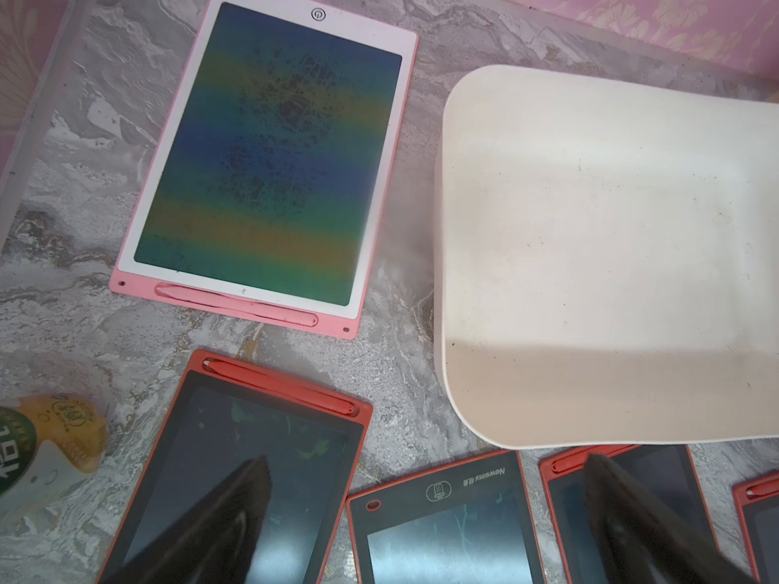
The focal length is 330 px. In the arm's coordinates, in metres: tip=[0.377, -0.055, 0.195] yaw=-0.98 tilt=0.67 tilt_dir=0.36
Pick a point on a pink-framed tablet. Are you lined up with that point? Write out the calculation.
Pink-framed tablet: at (266, 156)
Where the gripper would land if it went straight down: (389, 394)
Offset right in the picture ≈ -0.107 m
Offset up in the picture ≈ 0.187 m
Picture right, in the arm's axes = (cos(yaw), sin(yaw)) = (cos(-0.98), sin(-0.98)) = (0.557, -0.830)
Picture up, in the arm's axes = (-sin(yaw), cos(yaw)) = (0.830, 0.557)
Move = offset right × picture right + offset up × picture up = -0.107 × (0.557, -0.830) + 0.187 × (0.830, 0.557) = (0.096, 0.193) m
Target = tip + move = (0.377, -0.055) + (0.096, 0.193) = (0.473, 0.138) m
Distance to move = √(0.096² + 0.193²) = 0.216 m
Lined up (within 0.02 m)? 0.216 ≥ 0.02, so no
